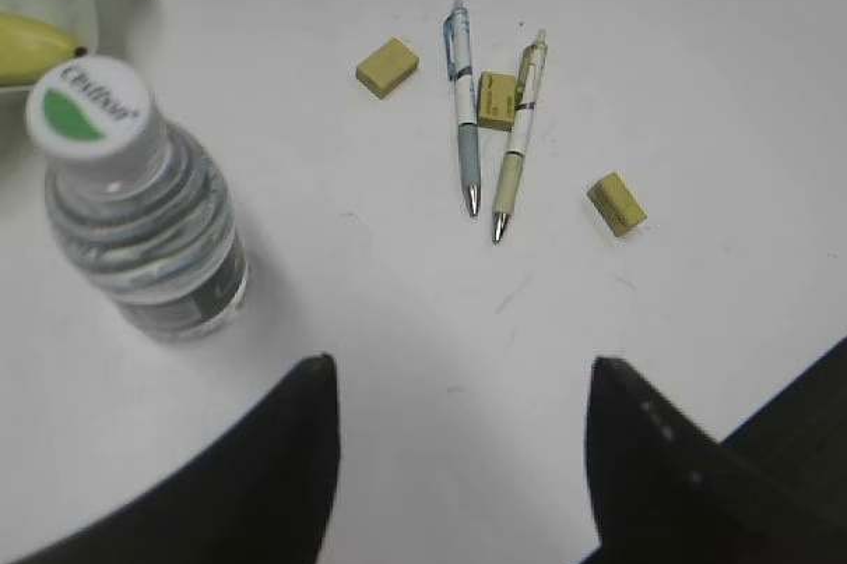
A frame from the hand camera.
<question>How far laterally do the gripper fingers have to travel to be aligned with the cream pen near column 516, row 140?
a) 3.5cm to the left
b) 3.5cm to the right</question>
<answer>b</answer>
<question>Tell the distance of the fingers tips to the blue-grey pen near column 461, row 108.
a) 14.6cm
b) 60.5cm
c) 29.8cm</question>
<answer>c</answer>
